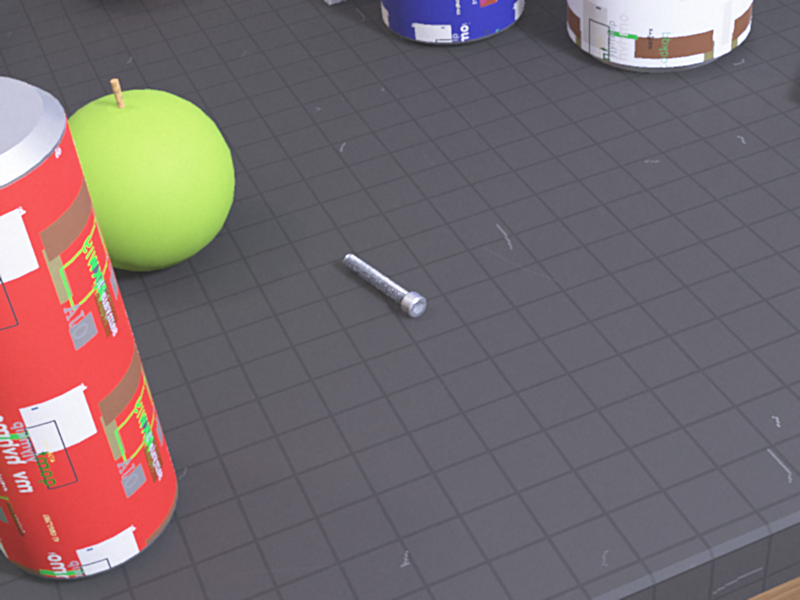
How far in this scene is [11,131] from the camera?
28.0 centimetres

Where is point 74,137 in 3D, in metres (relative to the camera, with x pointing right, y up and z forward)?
(-0.111, 0.055, 0.427)

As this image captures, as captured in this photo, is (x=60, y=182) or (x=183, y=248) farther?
(x=183, y=248)

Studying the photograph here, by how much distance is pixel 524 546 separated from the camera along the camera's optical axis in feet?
1.135

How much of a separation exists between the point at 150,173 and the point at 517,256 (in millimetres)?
130

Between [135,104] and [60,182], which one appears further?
[135,104]

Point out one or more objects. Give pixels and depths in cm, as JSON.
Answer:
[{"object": "bolt", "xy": [388, 287], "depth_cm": 43.0}]

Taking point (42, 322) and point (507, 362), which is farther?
point (507, 362)

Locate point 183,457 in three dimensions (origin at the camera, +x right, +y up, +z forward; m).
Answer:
(-0.066, -0.048, 0.384)

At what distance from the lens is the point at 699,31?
0.516 metres

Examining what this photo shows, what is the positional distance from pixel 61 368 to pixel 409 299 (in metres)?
0.146

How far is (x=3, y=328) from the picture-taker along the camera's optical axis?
0.952 feet

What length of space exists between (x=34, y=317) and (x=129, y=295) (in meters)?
0.158

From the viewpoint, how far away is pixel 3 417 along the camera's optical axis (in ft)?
1.006

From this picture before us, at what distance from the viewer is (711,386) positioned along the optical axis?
38.7 centimetres

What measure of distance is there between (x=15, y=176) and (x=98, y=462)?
87mm

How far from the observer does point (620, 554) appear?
0.341m

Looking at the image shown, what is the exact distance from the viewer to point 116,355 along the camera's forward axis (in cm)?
31.9
